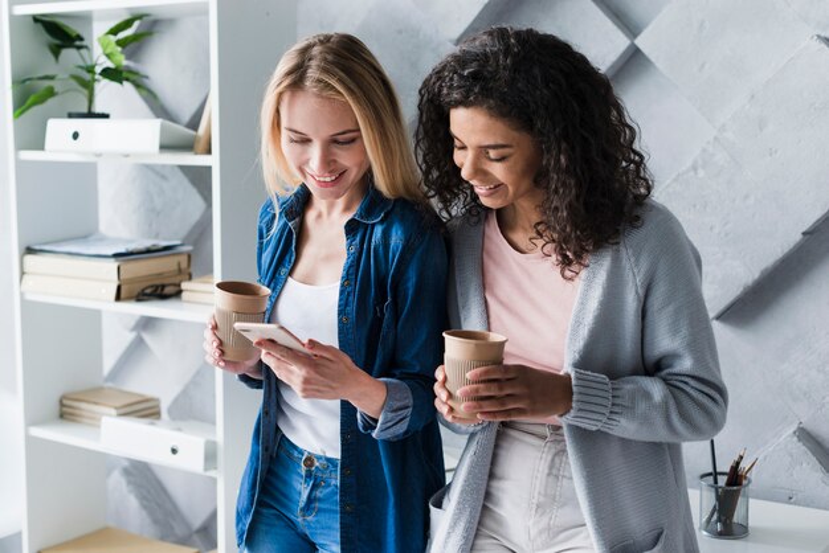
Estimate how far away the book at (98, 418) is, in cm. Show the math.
Edge pixels: (59, 415), (159, 416)
Physical size ≈ 25.1 cm
Size in the image = sqrt((159 - 59)^2 + (416 - 415)^2) = 100 px
Focal length ≈ 1050 px
Distance from the camera = focal length * physical size / size in the image = 1050 * 25.1 / 100 = 263.6 cm
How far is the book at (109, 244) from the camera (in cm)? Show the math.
Edge pixels: (27, 246), (190, 246)
Physical size ≈ 38.8 cm
Size in the image = 190 - 27 = 163 px
Distance from the camera = focal length * physical size / size in the image = 1050 * 38.8 / 163 = 249.9 cm
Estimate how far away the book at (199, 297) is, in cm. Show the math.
Edge pixels: (180, 296), (213, 298)
Physical size ≈ 7.7 cm
Size in the image = sqrt((213 - 180)^2 + (298 - 296)^2) = 33 px
Distance from the camera = focal length * physical size / size in the image = 1050 * 7.7 / 33 = 245.0 cm
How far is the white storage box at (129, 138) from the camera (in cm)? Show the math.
Edge pixels: (45, 135), (195, 135)
Physical size ≈ 33.0 cm
Size in the image = 195 - 45 = 150 px
Distance from the camera = focal length * physical size / size in the image = 1050 * 33.0 / 150 = 231.0 cm
